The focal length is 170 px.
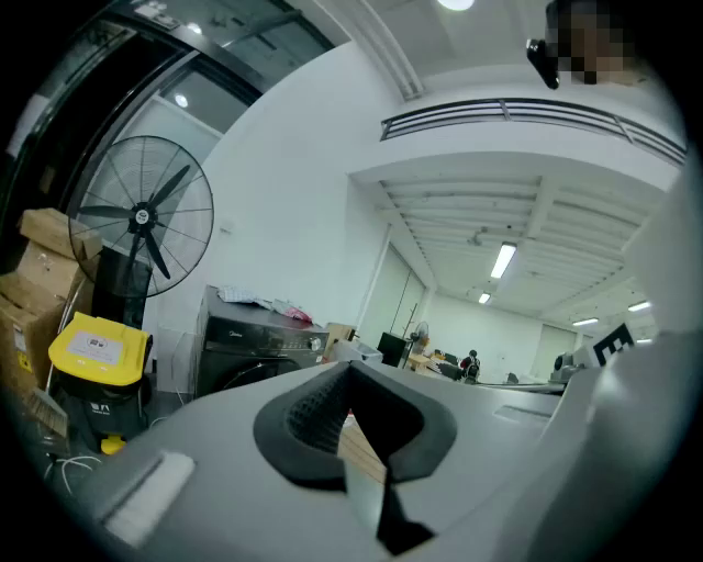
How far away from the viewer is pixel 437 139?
3.623ft

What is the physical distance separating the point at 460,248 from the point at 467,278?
5.062 feet

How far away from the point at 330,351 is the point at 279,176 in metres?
1.956

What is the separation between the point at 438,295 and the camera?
5519 mm

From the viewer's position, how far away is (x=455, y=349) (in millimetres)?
4713

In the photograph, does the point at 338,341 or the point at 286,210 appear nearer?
the point at 286,210

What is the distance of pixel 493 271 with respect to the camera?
7.418 ft

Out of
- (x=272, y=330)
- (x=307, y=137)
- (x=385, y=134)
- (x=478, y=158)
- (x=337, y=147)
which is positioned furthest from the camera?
(x=385, y=134)

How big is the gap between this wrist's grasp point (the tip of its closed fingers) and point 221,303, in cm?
73.3

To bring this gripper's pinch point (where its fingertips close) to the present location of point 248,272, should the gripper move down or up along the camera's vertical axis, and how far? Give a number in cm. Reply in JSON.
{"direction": "up", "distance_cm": 10.5}

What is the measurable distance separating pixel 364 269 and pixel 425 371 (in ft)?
13.260

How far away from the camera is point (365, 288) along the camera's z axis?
2.371 metres

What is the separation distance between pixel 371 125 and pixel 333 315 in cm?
259.2

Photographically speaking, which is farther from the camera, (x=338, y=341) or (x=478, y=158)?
(x=338, y=341)

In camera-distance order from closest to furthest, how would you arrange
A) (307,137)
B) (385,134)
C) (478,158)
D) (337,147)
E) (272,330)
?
(272,330) < (478,158) < (307,137) < (337,147) < (385,134)

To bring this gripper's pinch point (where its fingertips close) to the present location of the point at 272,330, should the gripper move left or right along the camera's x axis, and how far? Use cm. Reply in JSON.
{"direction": "left", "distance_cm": 31.6}

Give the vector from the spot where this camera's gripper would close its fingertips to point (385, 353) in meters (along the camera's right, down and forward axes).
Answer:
(0.497, 1.046, 2.185)

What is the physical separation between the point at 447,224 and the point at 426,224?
1.165 ft

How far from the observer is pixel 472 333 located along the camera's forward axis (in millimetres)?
4569

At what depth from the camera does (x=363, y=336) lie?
9.122ft

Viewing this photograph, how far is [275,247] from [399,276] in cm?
278.7

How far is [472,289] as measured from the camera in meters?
4.327

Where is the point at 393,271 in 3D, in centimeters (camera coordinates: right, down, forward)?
(86.4, -15.9, 326.1)

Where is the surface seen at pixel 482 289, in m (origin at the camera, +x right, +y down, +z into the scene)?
(3.738, 0.275, 3.975)

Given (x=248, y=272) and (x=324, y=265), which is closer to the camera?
(x=248, y=272)

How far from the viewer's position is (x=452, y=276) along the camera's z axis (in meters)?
4.161

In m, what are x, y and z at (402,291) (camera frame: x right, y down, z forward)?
(1.223, 0.281, 3.804)
